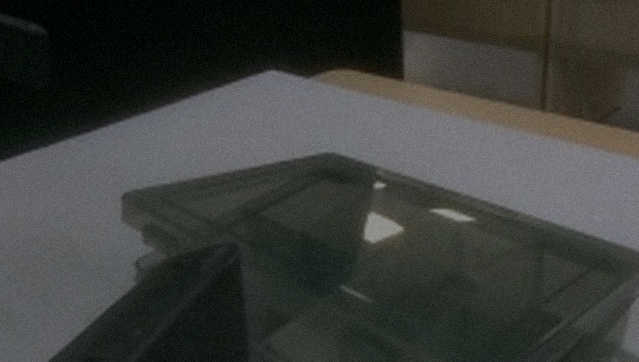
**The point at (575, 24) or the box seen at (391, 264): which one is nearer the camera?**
The box seen at (391, 264).

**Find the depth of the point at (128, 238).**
It's about 40.6 centimetres away.

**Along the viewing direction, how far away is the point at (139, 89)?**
102.1 centimetres, roughly.

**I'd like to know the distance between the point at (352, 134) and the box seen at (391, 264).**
Somewhere around 25.1 centimetres.

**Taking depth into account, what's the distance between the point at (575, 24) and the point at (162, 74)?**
Roughly 118.1 centimetres.

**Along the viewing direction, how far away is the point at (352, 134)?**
Close to 52.0 centimetres.

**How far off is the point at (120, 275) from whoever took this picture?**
The point at (120, 275) sits about 37.0 centimetres away.

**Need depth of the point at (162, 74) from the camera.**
The point at (162, 74) sits about 104.5 centimetres away.

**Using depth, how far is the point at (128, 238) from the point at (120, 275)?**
Approximately 4.1 centimetres.

